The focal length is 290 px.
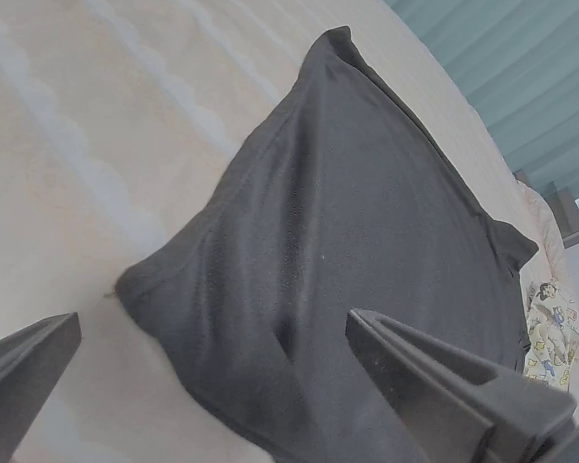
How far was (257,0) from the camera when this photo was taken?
0.260 metres

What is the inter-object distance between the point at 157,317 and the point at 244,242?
56mm

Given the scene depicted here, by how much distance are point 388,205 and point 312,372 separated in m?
0.159

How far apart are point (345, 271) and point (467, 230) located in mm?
293

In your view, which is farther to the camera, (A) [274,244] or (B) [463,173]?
(B) [463,173]

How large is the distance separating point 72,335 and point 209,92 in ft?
0.516

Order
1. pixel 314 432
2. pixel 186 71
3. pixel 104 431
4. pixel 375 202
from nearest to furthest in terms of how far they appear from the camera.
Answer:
pixel 104 431 → pixel 314 432 → pixel 186 71 → pixel 375 202

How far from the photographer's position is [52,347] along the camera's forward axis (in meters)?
0.065

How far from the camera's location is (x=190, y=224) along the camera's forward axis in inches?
5.17

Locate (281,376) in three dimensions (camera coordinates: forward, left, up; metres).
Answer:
(0.132, 0.001, -0.067)

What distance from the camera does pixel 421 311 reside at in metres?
0.242

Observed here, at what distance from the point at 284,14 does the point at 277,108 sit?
0.603 feet

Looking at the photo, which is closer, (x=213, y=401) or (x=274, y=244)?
(x=213, y=401)

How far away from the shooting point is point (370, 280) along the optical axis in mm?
202

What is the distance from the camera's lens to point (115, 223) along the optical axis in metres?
0.108

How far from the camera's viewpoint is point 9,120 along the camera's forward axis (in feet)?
0.268

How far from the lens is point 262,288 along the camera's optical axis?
0.142 meters

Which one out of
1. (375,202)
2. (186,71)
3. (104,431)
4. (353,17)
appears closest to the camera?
(104,431)

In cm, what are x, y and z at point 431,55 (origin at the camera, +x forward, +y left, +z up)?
(101.4, -60.6, 65.7)

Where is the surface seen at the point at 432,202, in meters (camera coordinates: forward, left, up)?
(0.328, -0.163, 0.027)

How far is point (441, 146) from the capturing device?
1.559 feet

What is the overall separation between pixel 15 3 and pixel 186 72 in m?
0.121
